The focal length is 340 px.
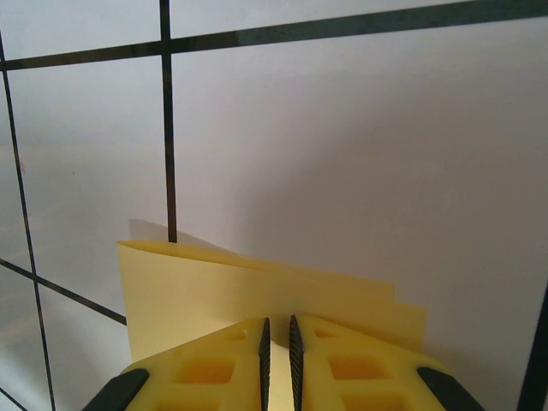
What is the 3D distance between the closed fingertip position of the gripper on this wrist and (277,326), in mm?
3

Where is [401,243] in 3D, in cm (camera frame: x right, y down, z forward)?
(2.8, 0.8, 7.5)

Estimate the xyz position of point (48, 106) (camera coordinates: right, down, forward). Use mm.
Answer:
(-91, -41, 135)

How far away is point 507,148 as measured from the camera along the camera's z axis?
62 millimetres

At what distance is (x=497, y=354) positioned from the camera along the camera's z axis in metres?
0.069

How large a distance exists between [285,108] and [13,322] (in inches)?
8.32

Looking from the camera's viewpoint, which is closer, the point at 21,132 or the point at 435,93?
the point at 435,93

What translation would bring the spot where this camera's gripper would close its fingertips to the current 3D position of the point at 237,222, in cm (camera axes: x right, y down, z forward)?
(-1.2, -3.1, 0.4)

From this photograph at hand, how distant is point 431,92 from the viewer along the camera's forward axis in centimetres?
6.6

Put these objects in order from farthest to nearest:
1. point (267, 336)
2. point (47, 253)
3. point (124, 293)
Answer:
point (47, 253) > point (124, 293) > point (267, 336)

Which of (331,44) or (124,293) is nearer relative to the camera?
(331,44)

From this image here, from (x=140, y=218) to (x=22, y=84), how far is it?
3.32 inches

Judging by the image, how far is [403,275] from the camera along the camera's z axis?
0.250 feet

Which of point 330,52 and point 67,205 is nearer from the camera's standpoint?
point 330,52

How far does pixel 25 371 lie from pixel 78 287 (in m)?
0.100

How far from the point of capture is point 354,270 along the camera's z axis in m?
0.082

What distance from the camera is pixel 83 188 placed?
0.133 meters

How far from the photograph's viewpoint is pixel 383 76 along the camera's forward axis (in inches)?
2.77

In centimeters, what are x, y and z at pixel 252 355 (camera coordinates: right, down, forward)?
(-0.4, 3.0, 6.9)

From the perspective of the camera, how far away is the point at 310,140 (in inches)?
3.20

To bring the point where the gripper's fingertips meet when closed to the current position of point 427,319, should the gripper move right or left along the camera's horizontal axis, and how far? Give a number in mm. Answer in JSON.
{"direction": "right", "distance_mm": 33}

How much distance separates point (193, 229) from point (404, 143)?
0.067 meters

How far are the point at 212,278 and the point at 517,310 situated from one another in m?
0.077

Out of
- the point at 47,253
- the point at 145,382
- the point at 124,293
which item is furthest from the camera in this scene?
the point at 47,253

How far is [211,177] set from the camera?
0.325 feet

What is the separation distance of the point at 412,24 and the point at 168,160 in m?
0.076

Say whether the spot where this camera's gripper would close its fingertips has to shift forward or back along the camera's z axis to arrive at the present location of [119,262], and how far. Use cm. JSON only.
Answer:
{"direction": "forward", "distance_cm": 3.3}
